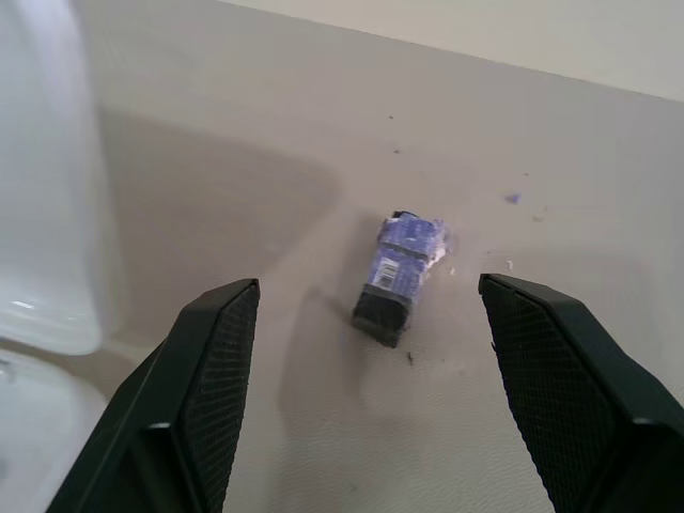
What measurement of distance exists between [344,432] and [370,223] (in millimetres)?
75

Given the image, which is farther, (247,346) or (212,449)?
(247,346)

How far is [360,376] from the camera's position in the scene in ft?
0.425

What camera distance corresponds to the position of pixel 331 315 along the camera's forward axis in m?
0.139

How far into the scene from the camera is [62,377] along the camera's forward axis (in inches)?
4.70

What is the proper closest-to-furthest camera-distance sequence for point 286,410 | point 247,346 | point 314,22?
point 247,346 < point 286,410 < point 314,22

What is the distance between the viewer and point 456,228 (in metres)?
0.161

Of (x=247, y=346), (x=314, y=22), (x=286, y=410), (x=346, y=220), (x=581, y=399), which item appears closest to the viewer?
(x=581, y=399)

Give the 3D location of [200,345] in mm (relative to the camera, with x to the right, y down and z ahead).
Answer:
(-22, 15, 68)

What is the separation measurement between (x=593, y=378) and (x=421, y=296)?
0.085 metres

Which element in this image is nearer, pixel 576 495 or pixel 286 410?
pixel 576 495

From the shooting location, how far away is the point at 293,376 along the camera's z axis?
127 millimetres

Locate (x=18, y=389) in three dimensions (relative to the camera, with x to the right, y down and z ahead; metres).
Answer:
(-0.090, 0.038, 0.118)

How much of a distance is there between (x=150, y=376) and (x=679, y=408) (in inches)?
3.00

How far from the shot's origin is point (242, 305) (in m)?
0.088

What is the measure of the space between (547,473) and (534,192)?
0.128m

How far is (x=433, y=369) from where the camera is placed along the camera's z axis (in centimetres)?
13.2

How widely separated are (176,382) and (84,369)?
0.078 m

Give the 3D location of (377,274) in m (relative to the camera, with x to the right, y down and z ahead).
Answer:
(0.013, 0.006, 0.133)

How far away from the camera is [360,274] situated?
0.148m

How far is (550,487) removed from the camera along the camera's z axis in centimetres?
7.1

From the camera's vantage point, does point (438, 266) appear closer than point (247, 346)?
No

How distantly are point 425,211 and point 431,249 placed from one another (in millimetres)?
29
